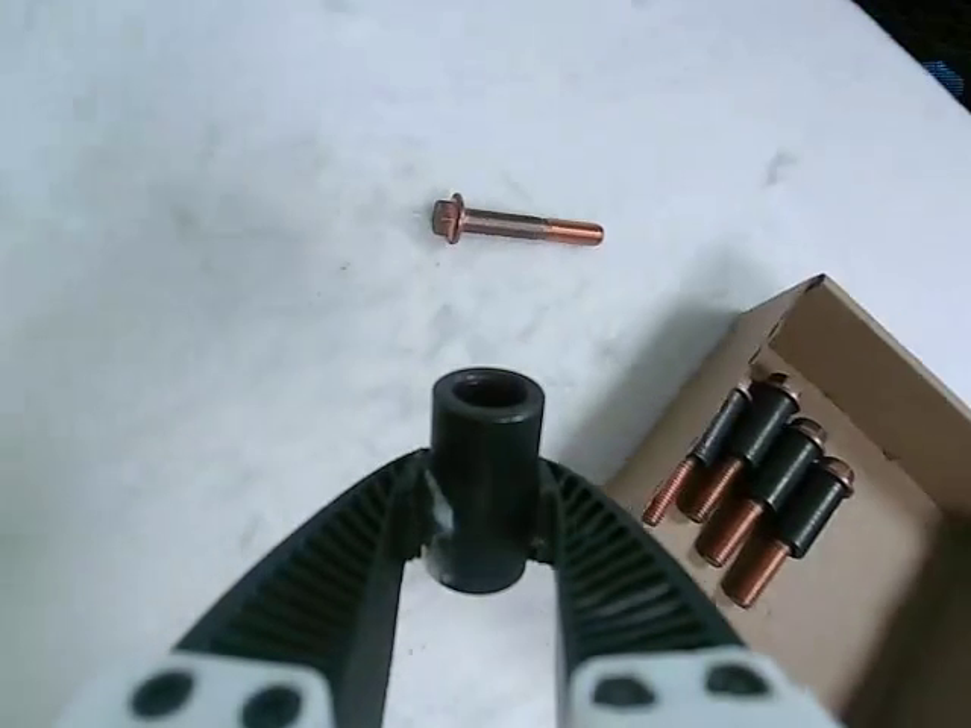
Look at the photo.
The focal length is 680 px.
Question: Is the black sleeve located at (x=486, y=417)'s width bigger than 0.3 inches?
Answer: Yes.

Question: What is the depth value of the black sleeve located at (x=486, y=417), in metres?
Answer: 0.114 metres.

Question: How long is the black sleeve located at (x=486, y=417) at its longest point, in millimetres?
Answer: 42 millimetres.

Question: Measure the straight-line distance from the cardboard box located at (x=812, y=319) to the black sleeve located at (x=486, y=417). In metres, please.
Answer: 0.208 metres.

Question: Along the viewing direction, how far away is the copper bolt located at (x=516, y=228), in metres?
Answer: 0.278 metres.

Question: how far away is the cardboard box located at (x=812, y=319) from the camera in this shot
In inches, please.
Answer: 10.9 inches.

